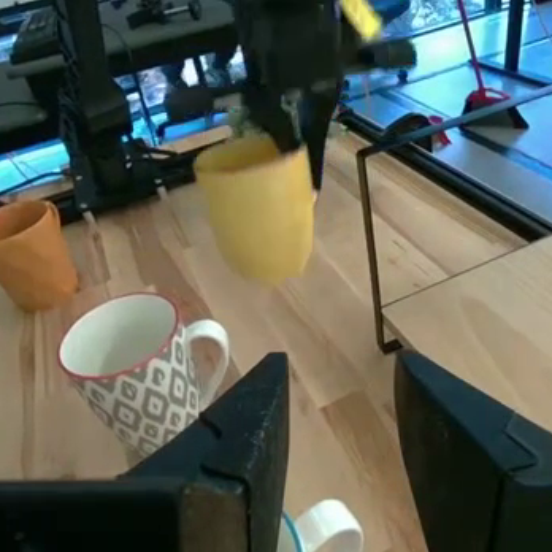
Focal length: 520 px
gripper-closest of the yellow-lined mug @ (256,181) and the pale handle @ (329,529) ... pale handle
